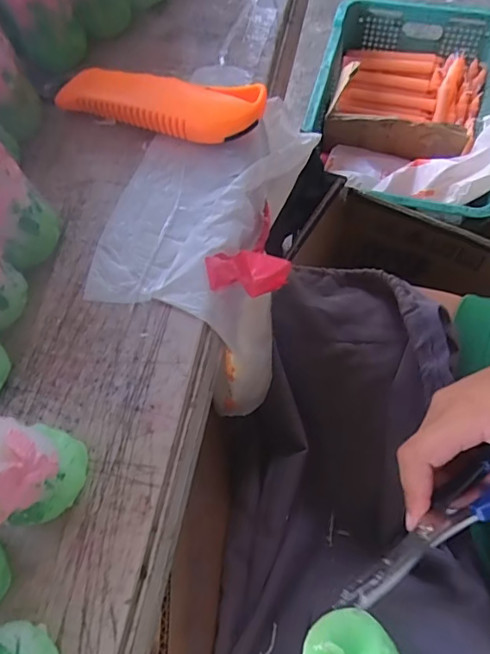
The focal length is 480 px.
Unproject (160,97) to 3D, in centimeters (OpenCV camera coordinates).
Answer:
(-5.2, -13.9, 29.2)

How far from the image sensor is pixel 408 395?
391 mm

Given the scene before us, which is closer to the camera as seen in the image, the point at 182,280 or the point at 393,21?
the point at 182,280

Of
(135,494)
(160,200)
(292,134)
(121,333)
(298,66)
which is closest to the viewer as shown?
(135,494)

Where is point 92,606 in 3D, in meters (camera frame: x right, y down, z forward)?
(-0.065, 0.118, 0.204)

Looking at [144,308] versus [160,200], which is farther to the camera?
[160,200]

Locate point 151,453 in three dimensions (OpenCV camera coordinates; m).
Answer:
(-0.044, 0.060, 0.229)

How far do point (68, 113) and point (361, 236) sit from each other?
636 mm

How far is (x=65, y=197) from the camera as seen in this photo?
0.29 metres

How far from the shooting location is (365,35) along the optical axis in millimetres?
1032

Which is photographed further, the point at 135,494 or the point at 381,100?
the point at 381,100

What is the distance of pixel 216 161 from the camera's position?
29.1 cm

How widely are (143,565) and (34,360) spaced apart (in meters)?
0.12

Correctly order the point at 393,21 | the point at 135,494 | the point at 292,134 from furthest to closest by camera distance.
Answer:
the point at 393,21 → the point at 292,134 → the point at 135,494

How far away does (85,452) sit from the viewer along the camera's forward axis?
0.733 feet

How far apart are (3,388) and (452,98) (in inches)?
42.16

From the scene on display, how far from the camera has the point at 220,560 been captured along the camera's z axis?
0.39 meters

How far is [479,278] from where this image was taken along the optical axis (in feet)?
2.72

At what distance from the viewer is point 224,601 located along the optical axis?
38.0 centimetres

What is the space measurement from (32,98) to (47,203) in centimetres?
8.4

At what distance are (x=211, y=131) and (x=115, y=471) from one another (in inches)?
7.79

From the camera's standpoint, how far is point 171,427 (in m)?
0.23

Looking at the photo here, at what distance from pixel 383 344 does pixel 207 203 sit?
0.21 metres
